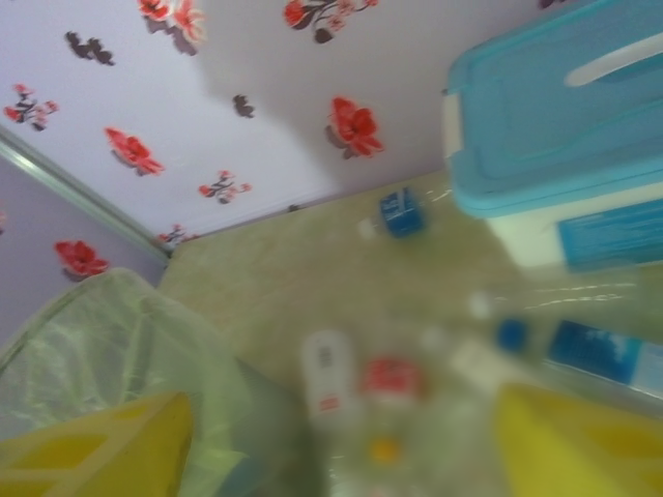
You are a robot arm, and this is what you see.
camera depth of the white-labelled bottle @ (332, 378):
45 centimetres
